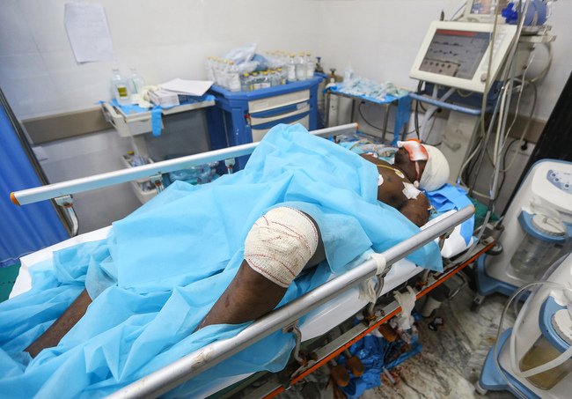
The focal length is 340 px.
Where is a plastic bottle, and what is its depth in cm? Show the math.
Location: (121, 88)
Endpoints: (113, 69), (126, 105)
Apparent size = √((126 − 113)² + (105 − 69)²) = 38 px
Actual size ≈ 17.1 cm
Distance = focal length × actual size ÷ apparent size = 340 × 17.1 ÷ 38 = 153.0 cm
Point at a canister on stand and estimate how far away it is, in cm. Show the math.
Location: (539, 243)
Endpoints: (524, 274), (552, 216)
Apparent size = √((552 − 524)² + (274 − 216)²) = 64 px
Actual size ≈ 21.7 cm
Distance = focal length × actual size ÷ apparent size = 340 × 21.7 ÷ 64 = 115.3 cm
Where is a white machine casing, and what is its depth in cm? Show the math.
Location: (483, 65)
Endpoints: (409, 72), (513, 40)
Apparent size = √((513 − 409)² + (72 − 40)²) = 109 px
Actual size ≈ 38.7 cm
Distance = focal length × actual size ÷ apparent size = 340 × 38.7 ÷ 109 = 120.7 cm
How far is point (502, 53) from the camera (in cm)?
115.3
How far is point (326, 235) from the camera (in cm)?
75.6
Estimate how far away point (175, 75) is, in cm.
179.1
